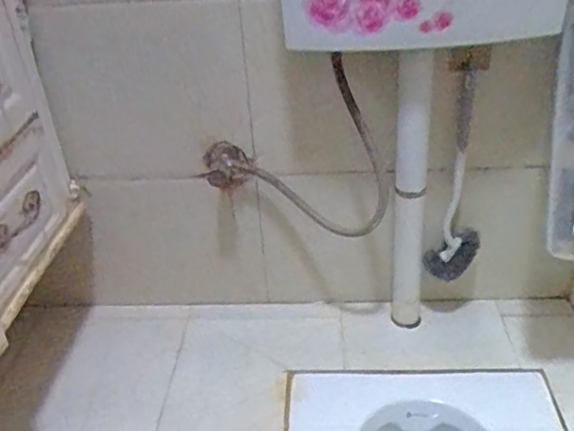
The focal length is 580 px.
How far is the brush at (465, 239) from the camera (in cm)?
95.2
